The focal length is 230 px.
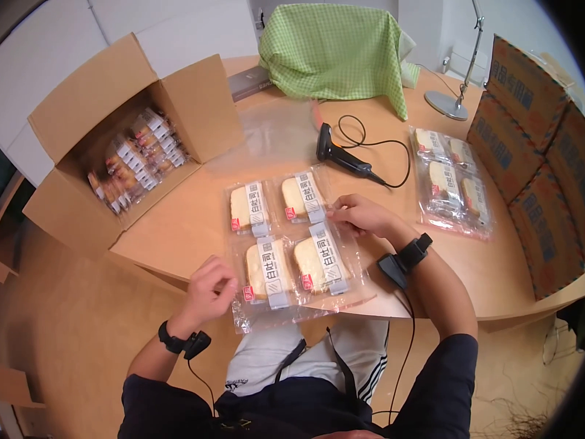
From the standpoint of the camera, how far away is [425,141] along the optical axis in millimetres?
503

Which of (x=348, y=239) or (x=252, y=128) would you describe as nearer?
(x=348, y=239)

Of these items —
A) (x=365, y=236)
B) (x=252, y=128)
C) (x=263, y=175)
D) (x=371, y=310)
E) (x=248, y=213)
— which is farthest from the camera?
(x=252, y=128)

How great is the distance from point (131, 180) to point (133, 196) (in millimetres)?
58

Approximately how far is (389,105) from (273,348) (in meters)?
0.83

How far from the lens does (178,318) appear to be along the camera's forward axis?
1.055 feet

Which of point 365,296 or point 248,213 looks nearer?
point 365,296

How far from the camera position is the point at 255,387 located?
0.43 m

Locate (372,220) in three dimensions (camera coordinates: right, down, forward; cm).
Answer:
(13.0, 0.1, 35.0)

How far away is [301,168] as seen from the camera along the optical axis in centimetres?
52.2

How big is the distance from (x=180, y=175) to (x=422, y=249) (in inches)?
22.90

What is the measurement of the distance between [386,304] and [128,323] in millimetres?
1363

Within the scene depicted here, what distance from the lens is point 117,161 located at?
0.42 metres

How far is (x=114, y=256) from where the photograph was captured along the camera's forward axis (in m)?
1.13

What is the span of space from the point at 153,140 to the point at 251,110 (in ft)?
1.12

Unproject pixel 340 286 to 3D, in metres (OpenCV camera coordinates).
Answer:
(0.084, 0.113, 0.367)

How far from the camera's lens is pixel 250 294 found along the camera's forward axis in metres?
0.37

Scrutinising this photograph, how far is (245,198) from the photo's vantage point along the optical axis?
473 millimetres

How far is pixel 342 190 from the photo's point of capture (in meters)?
0.49

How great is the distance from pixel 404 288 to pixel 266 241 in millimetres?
266

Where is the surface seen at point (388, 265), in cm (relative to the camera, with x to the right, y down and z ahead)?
(16.3, 7.6, 34.9)

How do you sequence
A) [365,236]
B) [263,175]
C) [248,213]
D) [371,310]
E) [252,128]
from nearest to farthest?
[371,310] < [365,236] < [248,213] < [263,175] < [252,128]

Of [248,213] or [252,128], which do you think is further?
[252,128]
